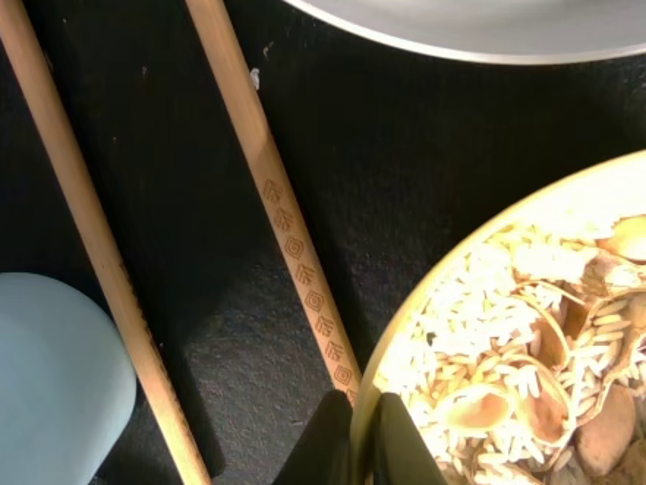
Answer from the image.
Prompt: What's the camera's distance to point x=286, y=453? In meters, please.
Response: Roughly 0.140 m from the viewpoint.

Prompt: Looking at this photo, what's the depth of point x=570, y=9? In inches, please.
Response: Close to 3.7 in.

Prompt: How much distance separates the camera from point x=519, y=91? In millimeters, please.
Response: That's 103 mm.

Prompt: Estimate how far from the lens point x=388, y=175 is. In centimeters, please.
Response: Point x=388, y=175 sits about 11.3 cm away.

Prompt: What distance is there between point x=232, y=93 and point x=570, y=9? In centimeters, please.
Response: Around 7.5 cm.

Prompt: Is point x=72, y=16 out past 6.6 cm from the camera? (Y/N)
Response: Y.

